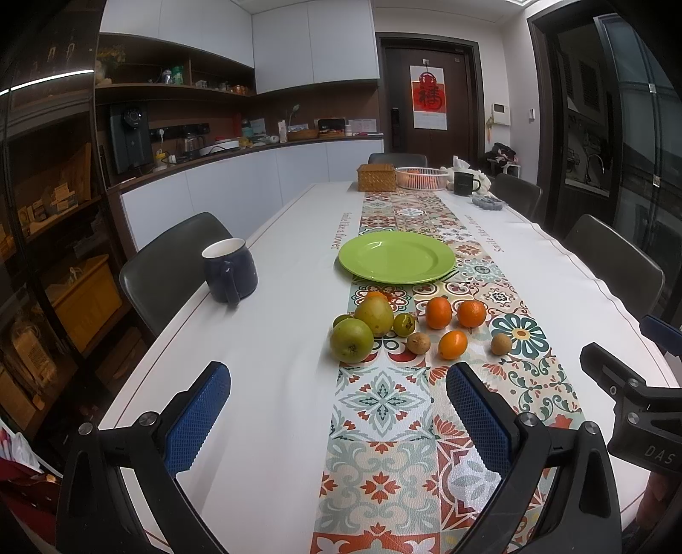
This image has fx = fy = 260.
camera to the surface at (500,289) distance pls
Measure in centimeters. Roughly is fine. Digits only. 39
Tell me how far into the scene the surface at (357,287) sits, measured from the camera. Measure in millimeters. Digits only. 427
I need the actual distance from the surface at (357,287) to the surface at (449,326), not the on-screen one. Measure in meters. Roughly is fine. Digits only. 0.16
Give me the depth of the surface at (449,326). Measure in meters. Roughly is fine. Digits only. 0.33
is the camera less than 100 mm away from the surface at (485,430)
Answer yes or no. yes
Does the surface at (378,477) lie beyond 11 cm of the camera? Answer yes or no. yes
